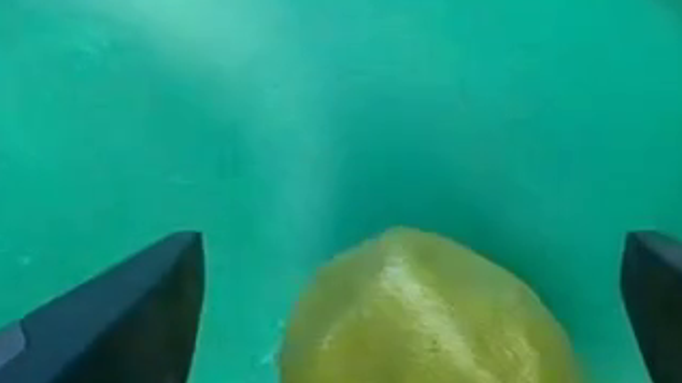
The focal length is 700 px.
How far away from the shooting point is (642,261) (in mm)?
102

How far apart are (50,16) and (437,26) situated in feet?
0.349

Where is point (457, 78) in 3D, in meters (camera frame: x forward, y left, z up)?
(0.148, -0.025, 0.024)

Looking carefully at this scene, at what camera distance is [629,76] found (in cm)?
13.5

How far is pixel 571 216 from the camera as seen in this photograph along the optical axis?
140 mm

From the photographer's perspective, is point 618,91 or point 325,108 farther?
point 325,108

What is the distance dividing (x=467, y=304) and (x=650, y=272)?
29 mm

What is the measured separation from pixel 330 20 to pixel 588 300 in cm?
8.2

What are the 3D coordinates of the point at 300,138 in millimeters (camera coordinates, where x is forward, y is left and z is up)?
(161, 9, 12)

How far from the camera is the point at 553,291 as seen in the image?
141 mm

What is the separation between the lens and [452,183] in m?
0.148

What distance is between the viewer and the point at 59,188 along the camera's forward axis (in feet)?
0.613

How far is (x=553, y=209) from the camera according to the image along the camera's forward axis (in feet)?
0.463

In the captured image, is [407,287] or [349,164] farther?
[349,164]

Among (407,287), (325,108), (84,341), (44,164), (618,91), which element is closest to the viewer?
(84,341)

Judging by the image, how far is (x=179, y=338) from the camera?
95 millimetres

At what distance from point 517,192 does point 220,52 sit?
7.8cm
